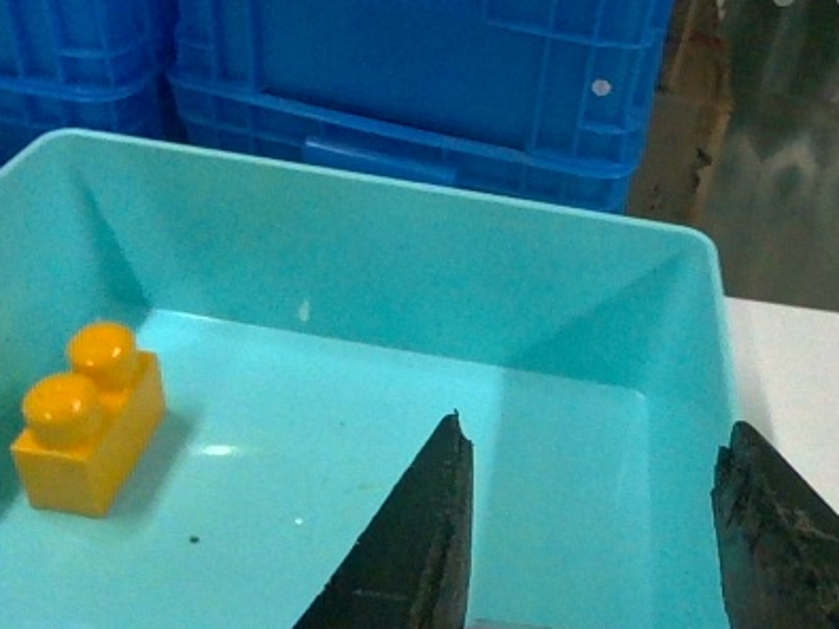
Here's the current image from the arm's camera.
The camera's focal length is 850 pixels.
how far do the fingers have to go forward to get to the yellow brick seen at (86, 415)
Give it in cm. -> 16.6
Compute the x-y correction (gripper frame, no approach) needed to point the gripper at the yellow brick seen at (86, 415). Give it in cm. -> left by 17.1; down by 14.2
